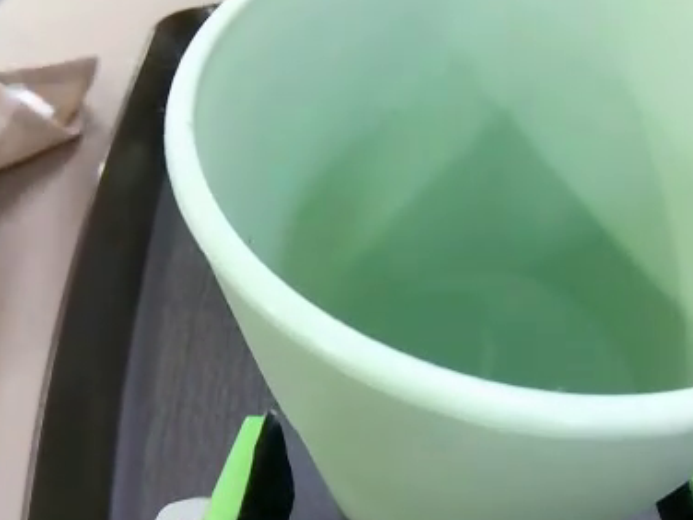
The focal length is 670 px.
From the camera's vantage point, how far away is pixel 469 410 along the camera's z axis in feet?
0.165

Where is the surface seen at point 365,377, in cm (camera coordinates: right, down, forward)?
(0.1, 0.9, 5.2)

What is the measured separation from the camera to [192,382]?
22.7cm

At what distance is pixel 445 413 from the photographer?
51 mm

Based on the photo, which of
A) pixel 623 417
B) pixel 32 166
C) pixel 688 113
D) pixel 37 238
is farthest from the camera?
pixel 32 166

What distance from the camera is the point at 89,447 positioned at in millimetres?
203

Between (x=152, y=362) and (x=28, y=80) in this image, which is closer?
(x=152, y=362)

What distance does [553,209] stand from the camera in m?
0.129

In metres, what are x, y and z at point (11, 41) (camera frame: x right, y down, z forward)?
(-0.222, -0.136, 0.384)

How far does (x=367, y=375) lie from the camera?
0.172ft

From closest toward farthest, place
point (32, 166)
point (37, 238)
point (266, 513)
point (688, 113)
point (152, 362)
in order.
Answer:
point (688, 113)
point (266, 513)
point (152, 362)
point (37, 238)
point (32, 166)

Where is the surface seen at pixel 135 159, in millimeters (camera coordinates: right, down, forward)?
(-93, -42, 281)

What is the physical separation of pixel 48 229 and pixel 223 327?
104 mm

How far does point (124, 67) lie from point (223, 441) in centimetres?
23.5

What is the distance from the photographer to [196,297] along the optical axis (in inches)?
9.81

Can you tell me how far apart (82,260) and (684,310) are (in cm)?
20.0

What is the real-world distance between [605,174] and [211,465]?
153 mm

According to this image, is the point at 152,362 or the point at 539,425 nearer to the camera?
the point at 539,425

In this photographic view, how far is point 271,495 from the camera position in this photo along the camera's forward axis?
126 millimetres

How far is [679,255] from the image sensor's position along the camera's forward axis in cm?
10.9

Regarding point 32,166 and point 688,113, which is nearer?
point 688,113

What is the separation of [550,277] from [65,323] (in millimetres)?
159

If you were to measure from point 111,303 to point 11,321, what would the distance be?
52 mm
